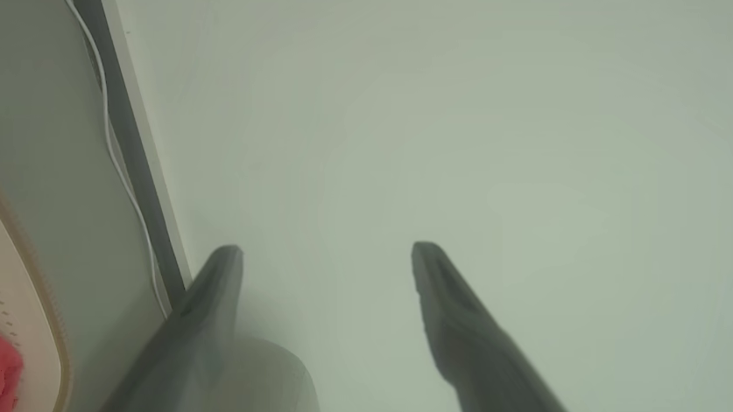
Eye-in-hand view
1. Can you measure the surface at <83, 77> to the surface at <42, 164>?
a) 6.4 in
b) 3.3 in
a
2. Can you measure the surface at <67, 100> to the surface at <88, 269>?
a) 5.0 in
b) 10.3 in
b
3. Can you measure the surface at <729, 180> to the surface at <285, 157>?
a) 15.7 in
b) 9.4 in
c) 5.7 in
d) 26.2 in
d
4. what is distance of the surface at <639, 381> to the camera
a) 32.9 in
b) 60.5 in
a
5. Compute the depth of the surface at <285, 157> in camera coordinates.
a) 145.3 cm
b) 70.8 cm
b
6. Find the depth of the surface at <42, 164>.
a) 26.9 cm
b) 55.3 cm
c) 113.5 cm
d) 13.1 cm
b
